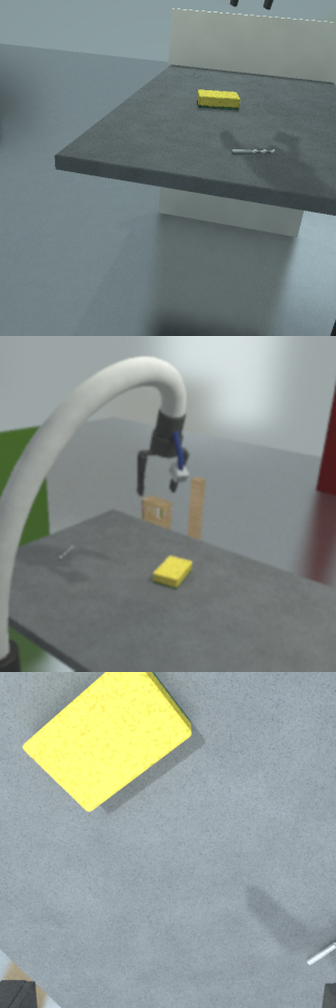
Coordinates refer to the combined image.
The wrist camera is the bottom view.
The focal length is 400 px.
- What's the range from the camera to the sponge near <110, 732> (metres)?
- 0.30 metres.
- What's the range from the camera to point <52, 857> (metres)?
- 0.39 metres.
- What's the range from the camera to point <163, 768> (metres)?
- 0.34 metres.
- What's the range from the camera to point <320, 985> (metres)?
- 0.48 metres.
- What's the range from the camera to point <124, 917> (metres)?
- 0.43 metres.
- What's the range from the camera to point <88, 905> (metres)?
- 0.42 metres.
